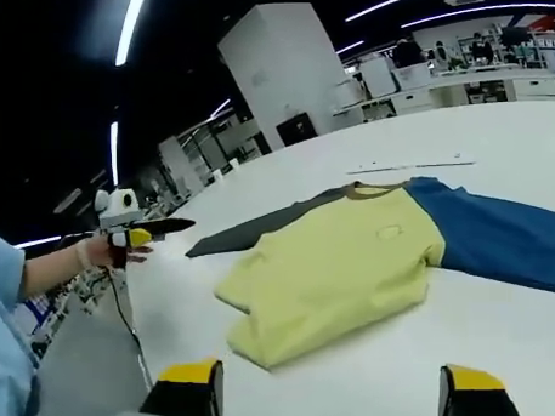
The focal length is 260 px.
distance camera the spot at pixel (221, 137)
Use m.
5.815 meters
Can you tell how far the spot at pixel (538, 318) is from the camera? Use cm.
9.9 centimeters
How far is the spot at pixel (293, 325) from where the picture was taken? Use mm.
218 millimeters
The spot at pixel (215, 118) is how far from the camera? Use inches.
226.9 inches
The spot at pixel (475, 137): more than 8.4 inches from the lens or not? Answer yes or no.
Yes
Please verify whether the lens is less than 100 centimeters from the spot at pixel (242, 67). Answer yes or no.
No
